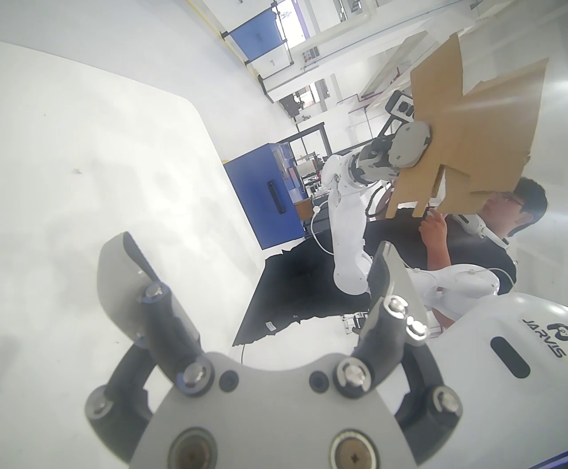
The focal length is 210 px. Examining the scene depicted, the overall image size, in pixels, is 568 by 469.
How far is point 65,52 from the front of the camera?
95.4 cm

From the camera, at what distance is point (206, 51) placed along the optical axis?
2877 millimetres

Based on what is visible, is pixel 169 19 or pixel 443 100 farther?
pixel 169 19

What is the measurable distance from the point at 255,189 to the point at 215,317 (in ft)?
1.80

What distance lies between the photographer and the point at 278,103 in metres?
6.82

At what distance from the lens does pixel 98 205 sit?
0.29m

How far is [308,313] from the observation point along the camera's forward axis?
950 mm

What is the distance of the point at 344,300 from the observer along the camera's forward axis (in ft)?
2.76

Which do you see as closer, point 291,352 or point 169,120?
point 169,120

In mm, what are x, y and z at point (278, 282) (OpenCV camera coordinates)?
(10, 225, 1005)

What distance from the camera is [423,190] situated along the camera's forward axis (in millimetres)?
233

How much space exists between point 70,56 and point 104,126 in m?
1.27

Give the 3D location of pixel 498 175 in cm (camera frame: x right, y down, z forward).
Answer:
(18.2, -4.9, 16.1)

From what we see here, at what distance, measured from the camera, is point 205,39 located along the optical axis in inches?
118.52

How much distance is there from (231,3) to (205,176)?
175.35 inches

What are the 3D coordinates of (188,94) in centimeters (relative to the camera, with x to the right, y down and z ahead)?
(-87.5, -139.8, 207.0)

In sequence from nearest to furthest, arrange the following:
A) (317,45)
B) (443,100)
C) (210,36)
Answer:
(443,100), (210,36), (317,45)

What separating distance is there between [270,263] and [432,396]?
39.93 inches

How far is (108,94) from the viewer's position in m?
0.35

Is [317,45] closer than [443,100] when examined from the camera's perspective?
No

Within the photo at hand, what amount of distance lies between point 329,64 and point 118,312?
7162 mm

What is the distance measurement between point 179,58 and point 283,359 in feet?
10.99

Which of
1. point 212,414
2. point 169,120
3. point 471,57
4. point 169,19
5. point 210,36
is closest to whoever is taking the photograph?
point 212,414
